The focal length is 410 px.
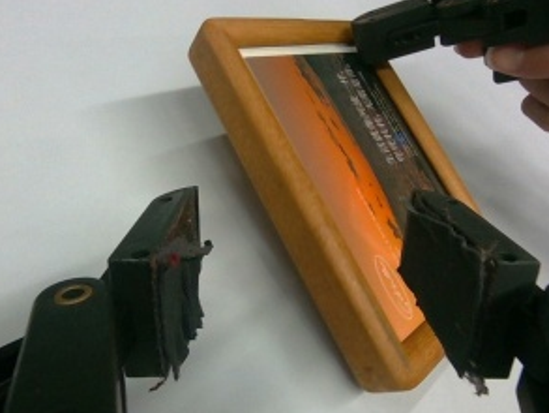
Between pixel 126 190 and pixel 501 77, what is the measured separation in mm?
205

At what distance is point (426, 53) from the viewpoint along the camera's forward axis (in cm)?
39.2

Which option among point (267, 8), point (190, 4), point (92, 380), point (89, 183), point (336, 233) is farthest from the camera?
point (267, 8)

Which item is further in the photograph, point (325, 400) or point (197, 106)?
point (197, 106)

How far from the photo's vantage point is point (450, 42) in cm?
20.2

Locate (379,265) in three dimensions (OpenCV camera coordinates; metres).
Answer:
(0.045, 0.025, 0.175)

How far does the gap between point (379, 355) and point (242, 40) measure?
14.5 centimetres

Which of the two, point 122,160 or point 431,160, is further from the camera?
point 431,160

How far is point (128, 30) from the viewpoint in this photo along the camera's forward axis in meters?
0.256

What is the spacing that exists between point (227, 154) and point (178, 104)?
0.142 feet

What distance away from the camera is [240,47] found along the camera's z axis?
0.184 metres

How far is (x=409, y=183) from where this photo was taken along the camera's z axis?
20.8 cm

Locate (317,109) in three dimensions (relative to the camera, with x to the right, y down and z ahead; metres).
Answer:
(0.020, -0.046, 0.195)

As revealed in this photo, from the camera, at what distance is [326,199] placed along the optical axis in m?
0.174

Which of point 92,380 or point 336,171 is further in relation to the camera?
point 336,171

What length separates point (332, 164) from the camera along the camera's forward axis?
0.185 metres

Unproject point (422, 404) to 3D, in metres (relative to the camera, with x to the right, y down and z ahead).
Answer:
(0.064, 0.086, 0.177)

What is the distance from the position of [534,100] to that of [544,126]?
0.016 metres

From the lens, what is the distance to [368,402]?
16.9cm

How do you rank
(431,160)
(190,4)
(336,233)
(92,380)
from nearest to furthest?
(92,380)
(336,233)
(431,160)
(190,4)

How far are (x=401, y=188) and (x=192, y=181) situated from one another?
0.344 ft

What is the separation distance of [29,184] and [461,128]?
0.307 meters

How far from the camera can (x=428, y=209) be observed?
0.095m
